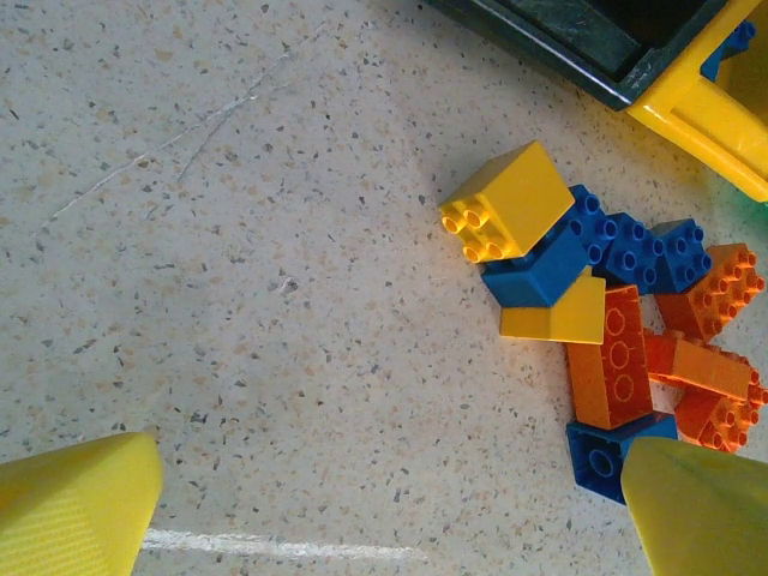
Q1. How big is the gap between the gripper tips and the blue brick near (534, 281) (millimetres)? Roughly is fine. Tell me briefly.
A1. 117 millimetres.

Q2. For the tool to point directly at the yellow bin near (715, 120), does it move up or down in the camera picture? Tell me briefly.
A2. Up, in the camera frame.

Q3. Lateral offset, tool tip to the yellow bin near (715, 120) (millimetres)? Roughly is fine. Tell me briefly.
A3. Just about 156 millimetres to the right.

Q4. How far do the fingertips need to slide left or right to match up with the yellow lego near (502, 210) (millimetres)? Roughly is fine. Tell me briefly.
A4. From here, 42 millimetres to the right.

Q5. Tell me whether the hand should shift up or down, as the wrist camera sees it, to point at the yellow lego near (502, 210). Tell me briefly.
A5. Up, in the image.

